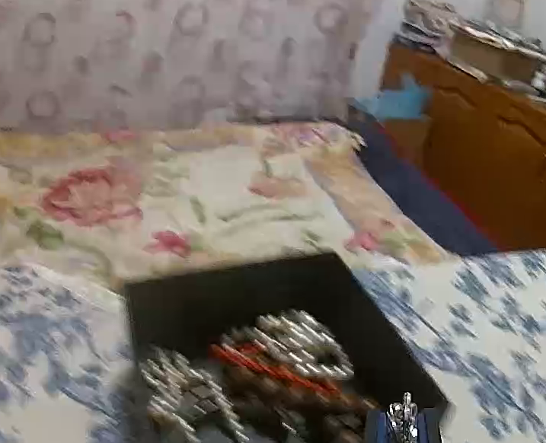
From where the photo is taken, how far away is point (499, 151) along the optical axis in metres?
1.558

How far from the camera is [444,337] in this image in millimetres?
301

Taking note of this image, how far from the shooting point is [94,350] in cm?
27.1

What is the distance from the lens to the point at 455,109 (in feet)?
5.824

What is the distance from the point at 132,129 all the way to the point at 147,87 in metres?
0.197

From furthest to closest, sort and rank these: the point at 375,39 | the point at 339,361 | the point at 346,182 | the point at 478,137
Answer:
the point at 375,39 > the point at 478,137 > the point at 346,182 > the point at 339,361

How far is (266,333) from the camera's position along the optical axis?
0.273m

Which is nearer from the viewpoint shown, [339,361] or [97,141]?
[339,361]

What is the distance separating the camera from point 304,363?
254 mm

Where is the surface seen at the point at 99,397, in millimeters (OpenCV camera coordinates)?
(-104, 92, 242)

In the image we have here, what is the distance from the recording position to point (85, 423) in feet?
0.740

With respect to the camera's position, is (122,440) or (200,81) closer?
(122,440)

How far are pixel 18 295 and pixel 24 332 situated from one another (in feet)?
1.297

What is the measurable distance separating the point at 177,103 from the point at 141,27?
39.5cm

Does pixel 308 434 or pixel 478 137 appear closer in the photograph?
pixel 308 434

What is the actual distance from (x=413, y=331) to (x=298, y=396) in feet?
0.393

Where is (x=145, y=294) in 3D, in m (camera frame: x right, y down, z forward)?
(-0.070, 0.036, 0.246)

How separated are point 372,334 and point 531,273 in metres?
0.230

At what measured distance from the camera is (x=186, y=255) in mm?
843

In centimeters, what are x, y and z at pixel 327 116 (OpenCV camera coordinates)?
(24.4, -51.7, 225.5)

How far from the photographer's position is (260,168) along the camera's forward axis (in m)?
1.207

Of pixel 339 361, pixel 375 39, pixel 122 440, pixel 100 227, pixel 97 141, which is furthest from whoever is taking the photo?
pixel 375 39

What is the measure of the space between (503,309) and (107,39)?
1.900 metres
